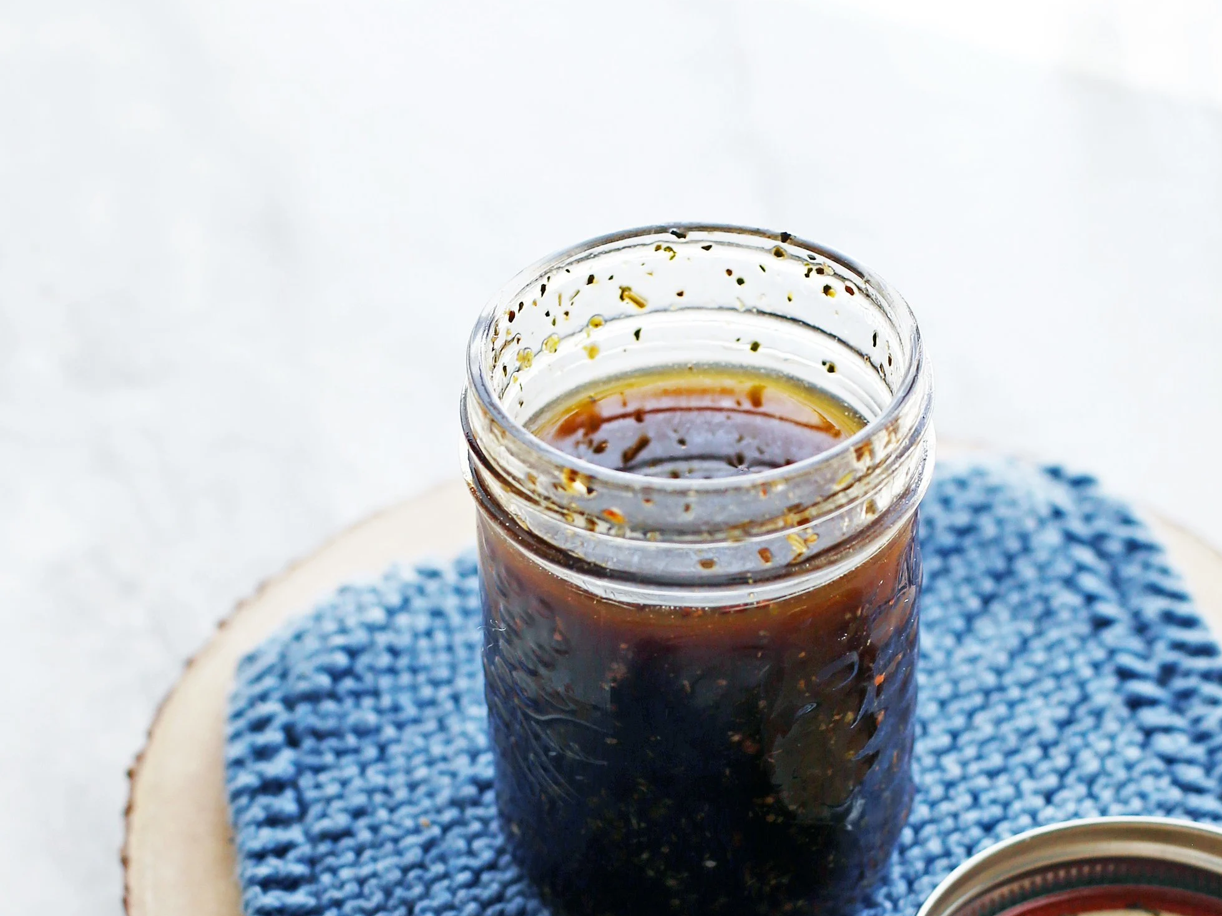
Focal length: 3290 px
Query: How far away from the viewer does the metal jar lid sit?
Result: ~52.6 centimetres
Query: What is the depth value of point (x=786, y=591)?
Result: ~48.4 centimetres
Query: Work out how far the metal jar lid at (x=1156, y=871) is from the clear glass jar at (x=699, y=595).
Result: ~9.5 centimetres
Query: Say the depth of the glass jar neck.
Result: ~53.1 centimetres
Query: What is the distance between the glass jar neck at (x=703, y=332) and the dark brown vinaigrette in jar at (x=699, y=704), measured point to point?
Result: ~7.2 centimetres
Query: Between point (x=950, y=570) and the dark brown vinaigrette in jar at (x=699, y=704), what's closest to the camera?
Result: the dark brown vinaigrette in jar at (x=699, y=704)
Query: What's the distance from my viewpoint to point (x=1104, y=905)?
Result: ~52.6 centimetres
